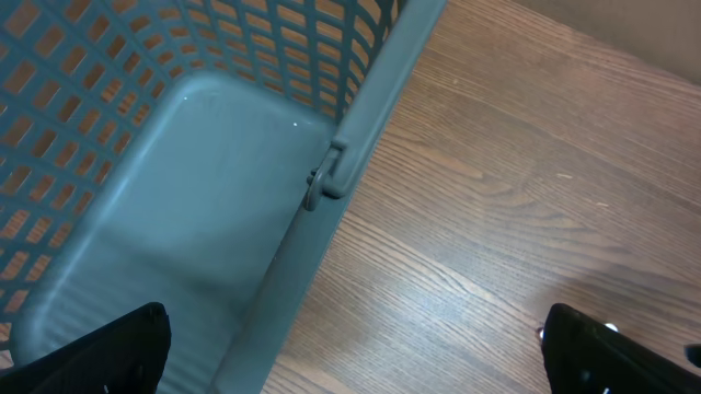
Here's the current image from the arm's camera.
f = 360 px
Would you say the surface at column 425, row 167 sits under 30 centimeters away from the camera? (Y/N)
N
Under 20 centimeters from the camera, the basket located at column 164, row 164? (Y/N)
N
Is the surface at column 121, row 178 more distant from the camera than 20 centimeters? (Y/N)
Y
